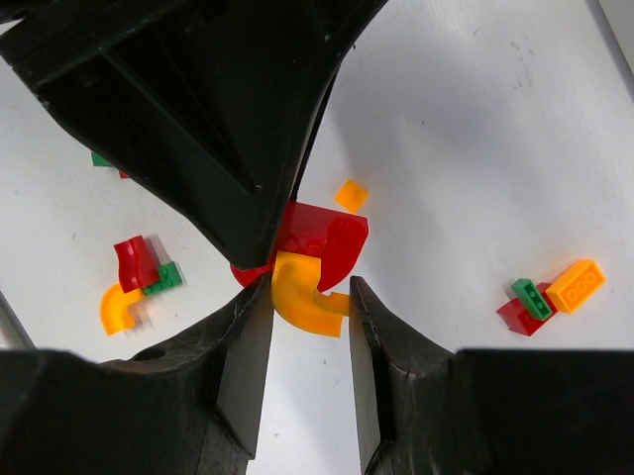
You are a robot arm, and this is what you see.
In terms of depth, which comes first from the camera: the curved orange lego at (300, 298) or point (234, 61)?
The closer one is point (234, 61).
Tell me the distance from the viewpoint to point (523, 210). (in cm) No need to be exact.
About 24cm from the camera.
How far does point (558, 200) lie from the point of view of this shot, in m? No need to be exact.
Depth: 0.23m.
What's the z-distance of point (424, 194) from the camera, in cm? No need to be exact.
Point (424, 194) sits about 24cm away.
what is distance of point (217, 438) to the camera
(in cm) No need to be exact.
Somewhere near 8cm.
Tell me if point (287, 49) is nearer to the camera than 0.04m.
Nope.
